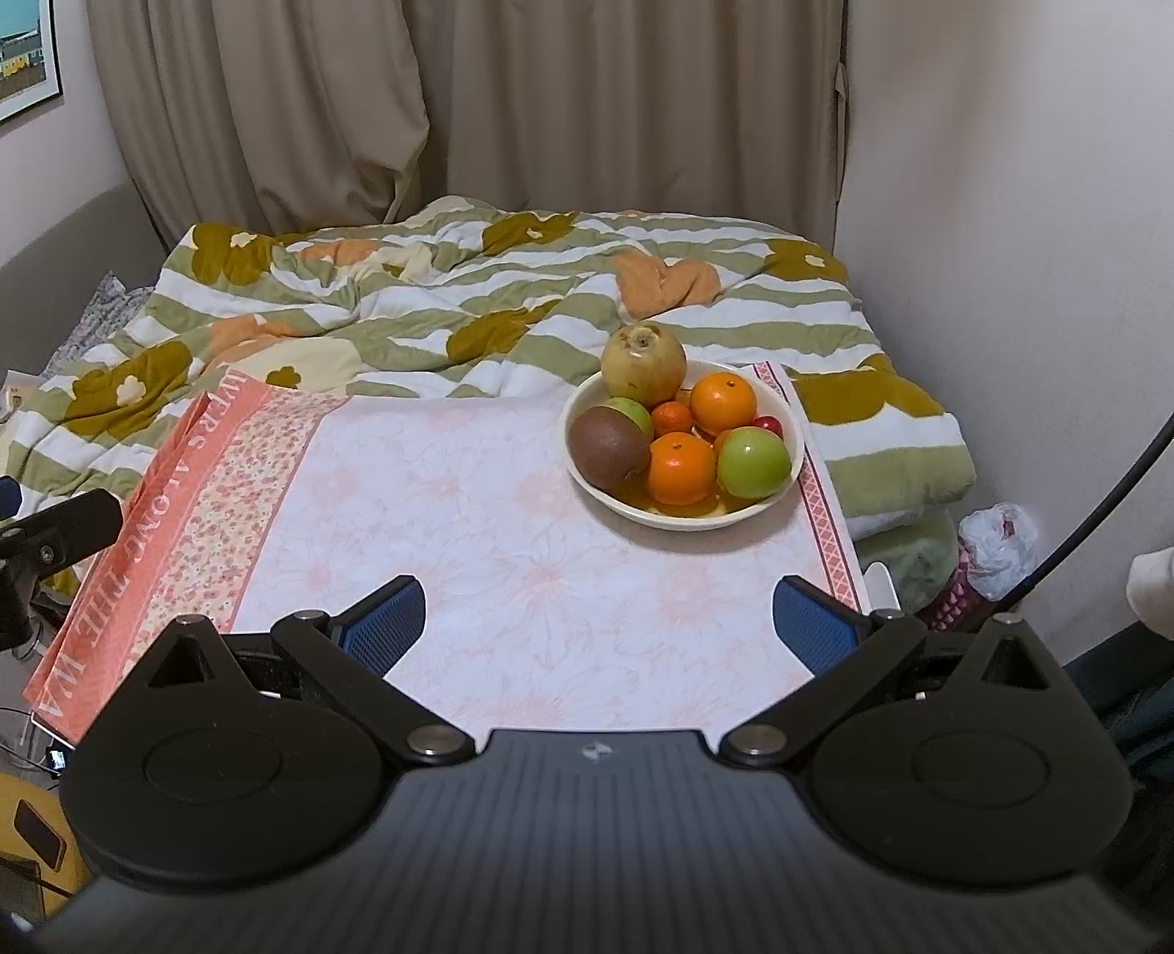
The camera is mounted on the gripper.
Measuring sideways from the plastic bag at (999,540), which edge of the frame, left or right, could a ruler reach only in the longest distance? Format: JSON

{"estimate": "left"}

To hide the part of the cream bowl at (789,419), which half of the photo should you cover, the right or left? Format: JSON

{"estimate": "right"}

